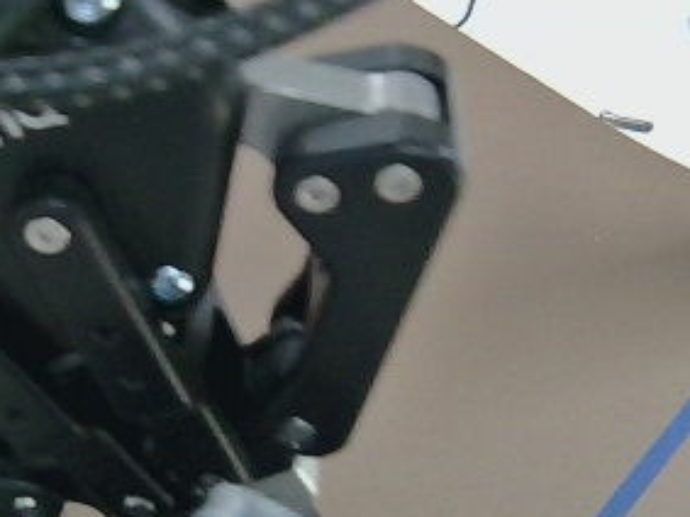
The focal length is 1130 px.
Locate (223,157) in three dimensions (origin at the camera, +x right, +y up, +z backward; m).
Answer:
(-0.015, 0.012, -0.136)

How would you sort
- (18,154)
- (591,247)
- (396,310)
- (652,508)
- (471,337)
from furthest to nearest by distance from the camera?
1. (591,247)
2. (471,337)
3. (652,508)
4. (396,310)
5. (18,154)

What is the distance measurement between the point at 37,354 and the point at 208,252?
0.095ft

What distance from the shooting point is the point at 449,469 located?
538 mm

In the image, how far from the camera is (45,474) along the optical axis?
168mm

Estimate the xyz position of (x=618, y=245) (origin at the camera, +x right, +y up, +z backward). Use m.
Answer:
(0.153, 0.007, -0.667)

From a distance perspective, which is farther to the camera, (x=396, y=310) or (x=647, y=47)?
(x=647, y=47)

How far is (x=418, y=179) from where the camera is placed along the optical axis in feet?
0.44

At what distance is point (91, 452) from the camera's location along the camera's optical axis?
0.528 ft

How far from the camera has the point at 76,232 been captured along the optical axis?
0.13 meters

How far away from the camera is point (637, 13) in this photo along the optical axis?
1.02 meters

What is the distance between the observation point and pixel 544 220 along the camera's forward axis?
665 mm

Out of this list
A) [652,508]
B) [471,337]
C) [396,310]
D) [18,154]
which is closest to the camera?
[18,154]

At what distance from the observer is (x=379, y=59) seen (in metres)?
0.14

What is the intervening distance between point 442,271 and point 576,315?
74 millimetres

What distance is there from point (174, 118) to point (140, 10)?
0.01 meters

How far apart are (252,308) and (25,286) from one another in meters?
0.43

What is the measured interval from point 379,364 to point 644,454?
0.45m

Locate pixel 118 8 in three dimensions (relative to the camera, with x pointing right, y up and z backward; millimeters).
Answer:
(-24, 26, -117)

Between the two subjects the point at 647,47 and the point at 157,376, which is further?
the point at 647,47

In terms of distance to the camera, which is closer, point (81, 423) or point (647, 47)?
point (81, 423)

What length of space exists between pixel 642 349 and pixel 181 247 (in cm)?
50.9

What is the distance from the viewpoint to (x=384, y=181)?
0.439 ft
